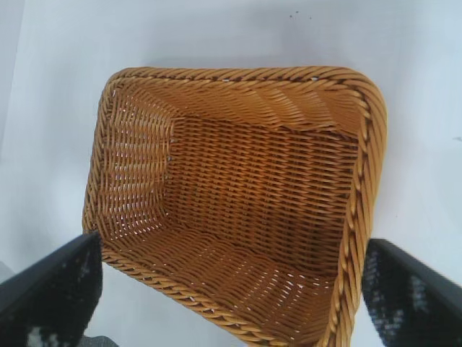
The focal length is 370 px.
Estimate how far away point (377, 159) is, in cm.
21.5
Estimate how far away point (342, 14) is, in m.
0.313
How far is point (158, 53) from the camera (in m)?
0.429
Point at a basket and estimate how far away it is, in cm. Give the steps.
Location: (238, 74)
Edge pixels: (212, 321), (251, 69)
Size in the image = √((251 − 212)² + (321 − 69)²) = 255 px
Real size ≈ 18.4 cm
Distance = focal length × real size / size in the image = 370 × 18.4 / 255 = 26.7 cm
